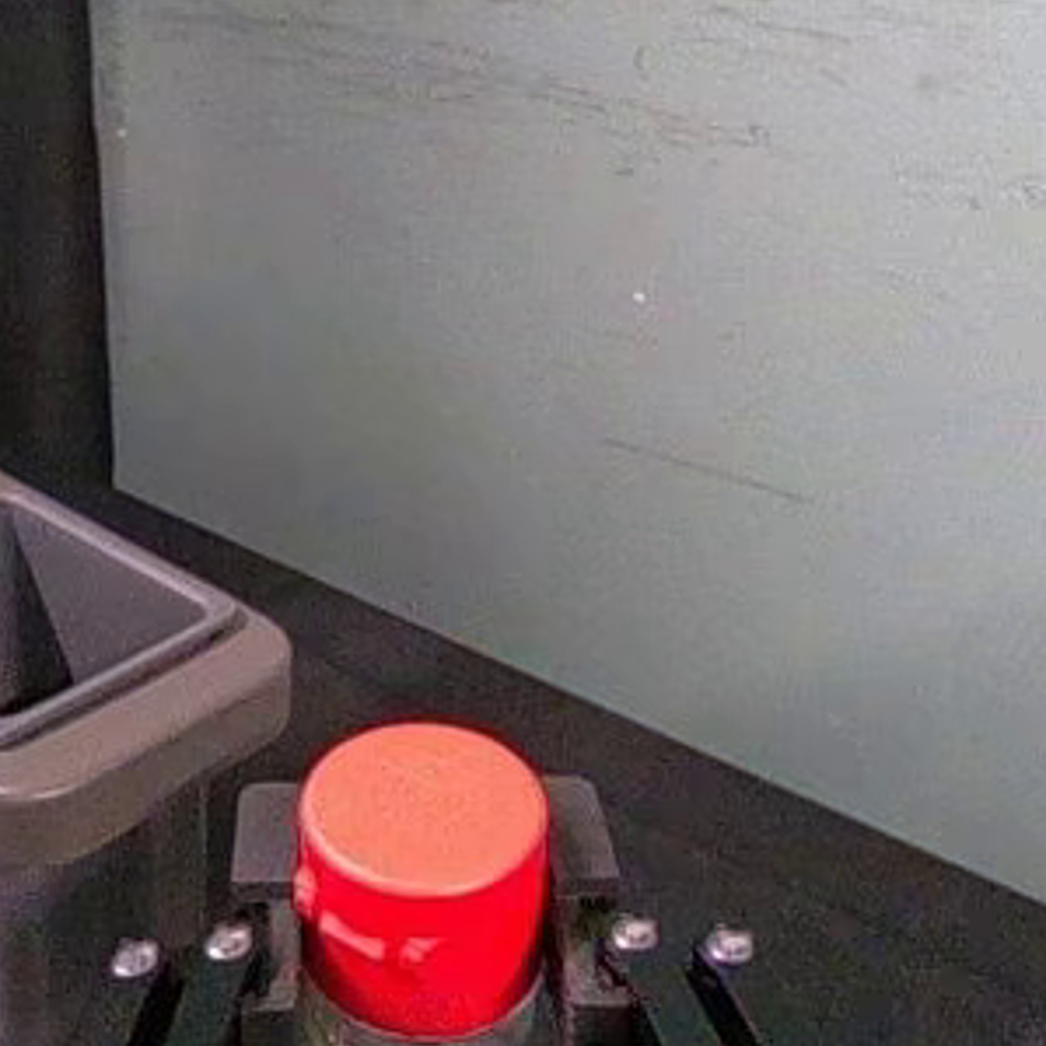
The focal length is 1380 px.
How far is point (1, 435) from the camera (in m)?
1.041
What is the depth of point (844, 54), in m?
0.659
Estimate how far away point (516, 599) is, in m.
0.872
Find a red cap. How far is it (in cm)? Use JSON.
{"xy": [421, 876], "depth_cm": 12.6}
